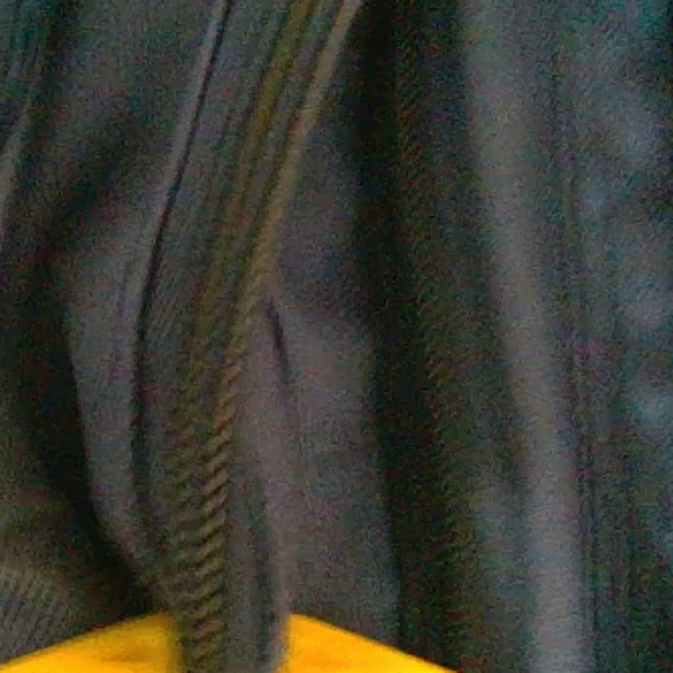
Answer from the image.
What does the arm have to do, in the gripper's frame, to bring its fingertips to the dark toothed zipper track at x=219, y=433 in inches?
Left by 0.0 inches / up by 1.3 inches / back by 0.1 inches
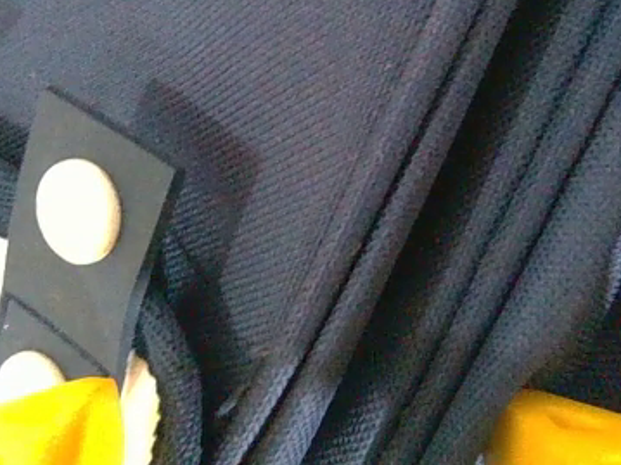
What does the arm have to do, in the gripper's frame, to bring its fingertips to the bag at x=320, y=80 in inches?
Right by 0.1 inches / up by 1.7 inches / forward by 0.7 inches
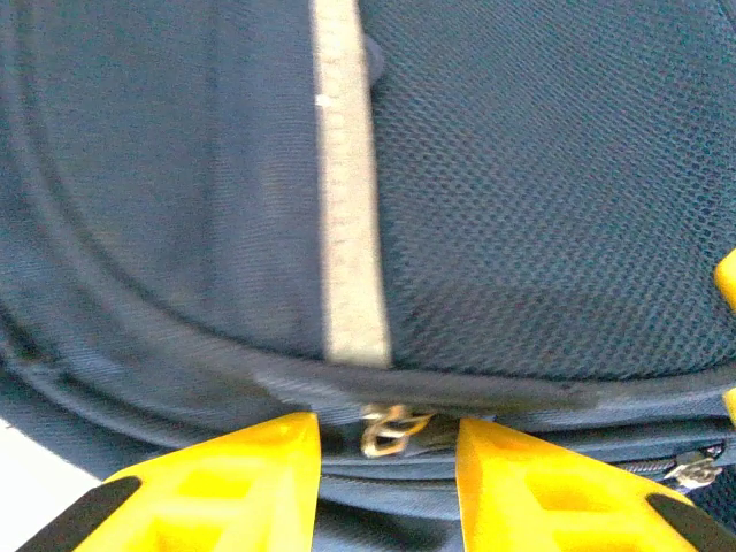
What does the arm have to do, in the gripper's frame, to bring its fingertips to the pale woven strip at x=347, y=230 in inches?
Left by 0.2 inches / up by 1.6 inches / forward by 0.2 inches
